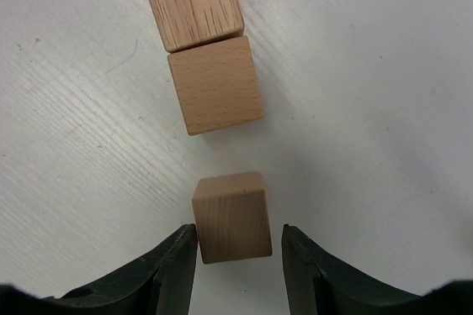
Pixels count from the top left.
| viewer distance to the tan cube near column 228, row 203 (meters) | 0.139 |
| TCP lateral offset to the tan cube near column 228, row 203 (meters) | left by 0.004 |
